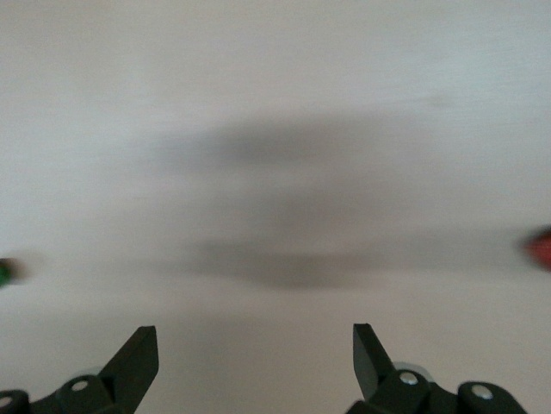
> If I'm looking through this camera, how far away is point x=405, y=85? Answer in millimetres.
207 mm or so.
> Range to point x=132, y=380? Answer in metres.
It's about 0.123 m away.
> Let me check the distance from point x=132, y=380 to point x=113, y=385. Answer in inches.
It's about 0.5 in.
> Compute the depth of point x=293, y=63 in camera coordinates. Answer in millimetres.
Point x=293, y=63 sits about 221 mm away.
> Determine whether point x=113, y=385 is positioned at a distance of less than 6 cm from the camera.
No
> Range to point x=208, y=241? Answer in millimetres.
I'd say 276 mm.
